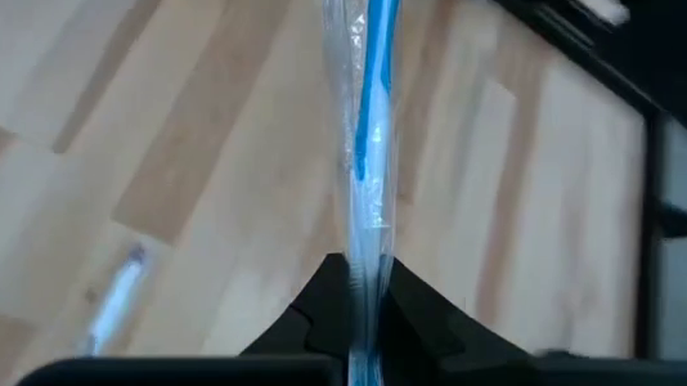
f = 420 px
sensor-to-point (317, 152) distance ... 35.2 centimetres.
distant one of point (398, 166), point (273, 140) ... Point (398, 166).
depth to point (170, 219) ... 28.7 centimetres.
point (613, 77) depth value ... 56.2 centimetres.
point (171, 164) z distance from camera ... 29.6 centimetres.
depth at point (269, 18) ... 36.1 centimetres.
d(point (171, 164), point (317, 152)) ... 11.7 centimetres.
